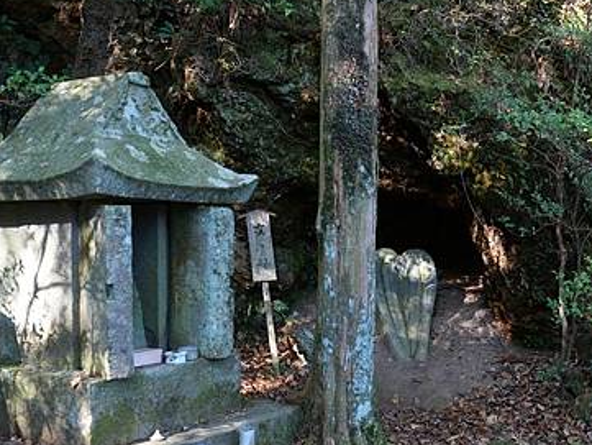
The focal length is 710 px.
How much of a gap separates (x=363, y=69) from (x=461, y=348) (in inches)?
159

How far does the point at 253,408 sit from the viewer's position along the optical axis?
565cm

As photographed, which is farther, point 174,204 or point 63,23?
point 63,23

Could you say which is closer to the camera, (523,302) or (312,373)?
(312,373)

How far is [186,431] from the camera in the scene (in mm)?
5089

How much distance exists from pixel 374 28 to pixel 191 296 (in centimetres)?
242

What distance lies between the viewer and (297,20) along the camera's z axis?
27.4 feet

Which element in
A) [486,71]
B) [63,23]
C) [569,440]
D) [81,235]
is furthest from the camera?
[63,23]

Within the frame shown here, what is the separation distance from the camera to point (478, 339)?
8138 millimetres

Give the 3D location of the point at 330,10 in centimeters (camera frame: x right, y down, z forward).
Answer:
(25, -155, 522)

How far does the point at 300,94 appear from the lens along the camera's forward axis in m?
8.04

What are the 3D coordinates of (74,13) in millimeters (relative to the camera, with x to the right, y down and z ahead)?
(-2923, -2761, 9707)

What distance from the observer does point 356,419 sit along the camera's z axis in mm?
5130

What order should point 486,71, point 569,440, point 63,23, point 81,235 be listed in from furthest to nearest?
point 63,23, point 486,71, point 569,440, point 81,235

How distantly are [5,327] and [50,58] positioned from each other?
5.66m

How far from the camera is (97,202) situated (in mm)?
4724

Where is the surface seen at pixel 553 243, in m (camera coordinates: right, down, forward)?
(2.74, 0.23, 7.41)

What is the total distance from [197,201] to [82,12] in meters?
5.08

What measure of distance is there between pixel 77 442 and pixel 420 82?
5049mm

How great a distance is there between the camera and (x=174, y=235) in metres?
5.50

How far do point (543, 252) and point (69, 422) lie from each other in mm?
5066

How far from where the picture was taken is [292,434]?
5464mm
